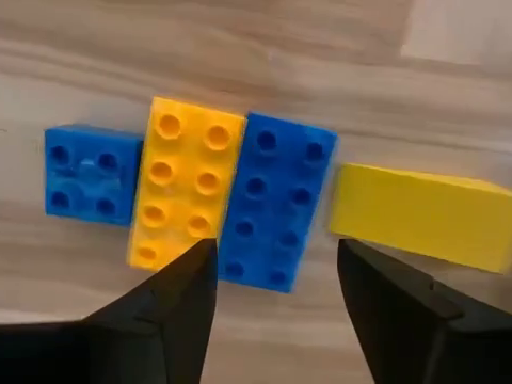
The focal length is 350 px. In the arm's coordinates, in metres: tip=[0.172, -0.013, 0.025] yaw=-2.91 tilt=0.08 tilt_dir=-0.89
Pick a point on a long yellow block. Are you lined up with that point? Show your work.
Long yellow block: pixel (448, 218)
Where the gripper would land: (281, 233)
Error right in the image ≈ 0.063 m
Error up in the image ≈ 0.004 m
Image right, in the arm's axes = (cos(yaw), sin(yaw)) = (cos(-2.91), sin(-2.91)) = (-0.973, -0.230)
Image up, in the arm's axes = (-sin(yaw), cos(yaw)) = (0.230, -0.973)
Move = error right × image right + error up × image up = 0.063 × (-0.973, -0.230) + 0.004 × (0.230, -0.973) = (-0.060, -0.018) m
New position = tip + move = (0.172, -0.013) + (-0.060, -0.018) = (0.112, -0.031) m
Length of the move = √((-0.060)² + (-0.018)²) = 0.063 m
Lined up (within 0.02 m)? 0.063 ≥ 0.02, so no
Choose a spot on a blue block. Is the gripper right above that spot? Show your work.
Blue block: pixel (287, 148)
Where the gripper would land: (281, 233)
Error right in the image ≈ 0.001 m
Error up in the image ≈ 0.030 m
Image right, in the arm's axes = (cos(yaw), sin(yaw)) = (cos(-2.91), sin(-2.91)) = (-0.973, -0.230)
Image up, in the arm's axes = (-sin(yaw), cos(yaw)) = (0.230, -0.973)
Move = error right × image right + error up × image up = 0.001 × (-0.973, -0.230) + 0.030 × (0.230, -0.973) = (0.006, -0.029) m
New position = tip + move = (0.172, -0.013) + (0.006, -0.029) = (0.178, -0.042) m
Length of the move = √(0.006² + (-0.029)²) = 0.030 m
Lined up (within 0.02 m)? 0.030 ≥ 0.02, so no
